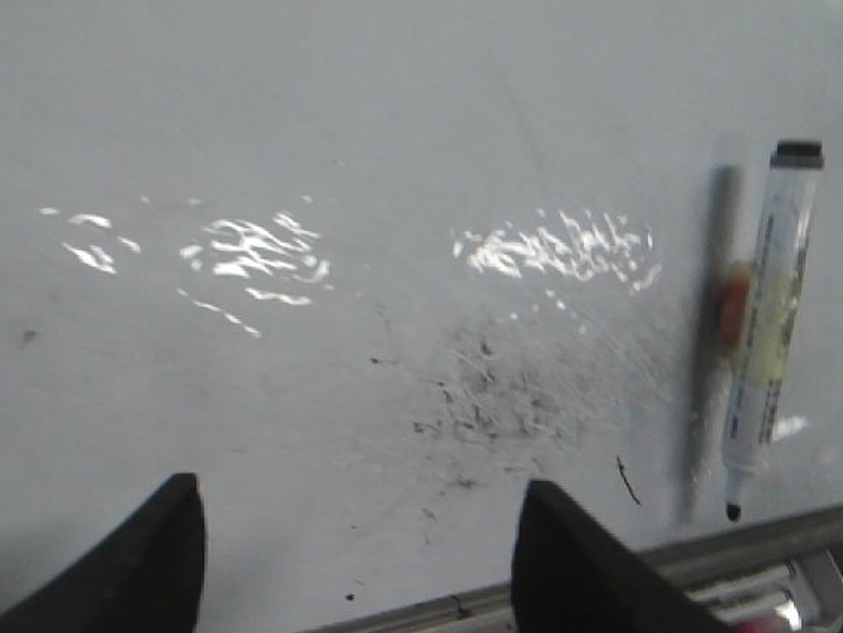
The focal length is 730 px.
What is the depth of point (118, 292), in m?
0.176
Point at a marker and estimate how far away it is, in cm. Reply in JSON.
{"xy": [794, 163], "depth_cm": 24.3}
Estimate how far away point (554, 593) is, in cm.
11.3
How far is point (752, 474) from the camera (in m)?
0.271
